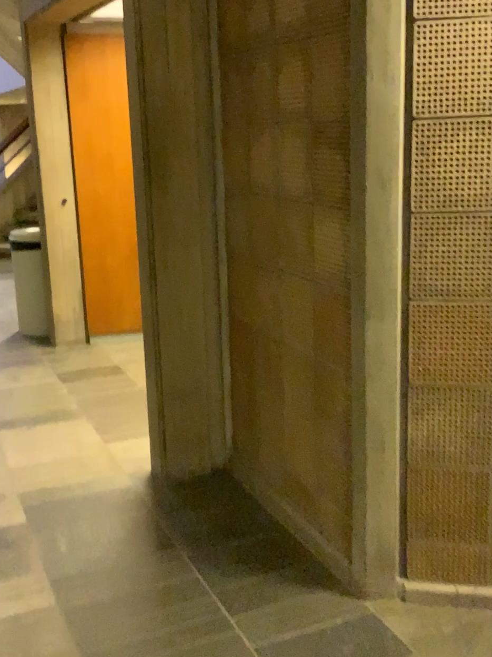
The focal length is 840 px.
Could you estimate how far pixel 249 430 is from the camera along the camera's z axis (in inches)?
133

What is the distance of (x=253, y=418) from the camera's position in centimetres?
333

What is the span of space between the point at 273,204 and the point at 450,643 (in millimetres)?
1515

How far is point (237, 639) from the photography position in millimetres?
2488

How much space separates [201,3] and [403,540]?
211 cm

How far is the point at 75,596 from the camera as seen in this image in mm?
2742

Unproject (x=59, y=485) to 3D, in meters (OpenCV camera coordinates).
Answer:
(-0.79, 0.66, 3.58)

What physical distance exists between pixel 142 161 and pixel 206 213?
36cm

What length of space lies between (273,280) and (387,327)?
0.73 meters

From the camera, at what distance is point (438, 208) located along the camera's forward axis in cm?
230

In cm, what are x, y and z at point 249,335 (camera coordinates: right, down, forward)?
(1, 3, 326)

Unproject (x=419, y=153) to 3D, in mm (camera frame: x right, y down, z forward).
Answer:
(473, -477, 2285)

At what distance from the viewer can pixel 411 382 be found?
2431mm

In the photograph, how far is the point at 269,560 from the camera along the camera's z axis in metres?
2.93

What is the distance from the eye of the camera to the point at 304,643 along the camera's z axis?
2.45 m

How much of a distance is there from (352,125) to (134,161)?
1.14 metres

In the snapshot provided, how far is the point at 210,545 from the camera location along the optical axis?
305 centimetres
